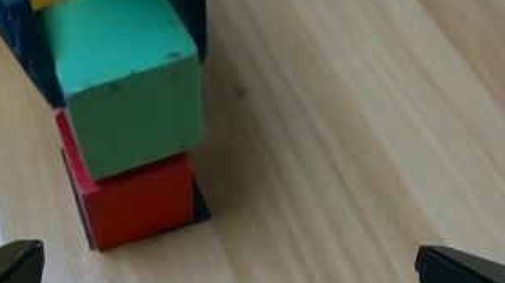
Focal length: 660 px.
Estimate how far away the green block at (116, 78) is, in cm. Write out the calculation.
True size ~ 4.1 cm
Edge pixels: (64, 94), (196, 56)
Size in the image = sqrt((196 - 64)**2 + (94 - 56)**2) = 137 px
Distance = focal length * true size / size in the image = 660 * 4.1 / 137 = 19.8 cm
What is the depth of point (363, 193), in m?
0.26
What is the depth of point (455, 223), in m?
0.25
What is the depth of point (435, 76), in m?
0.28
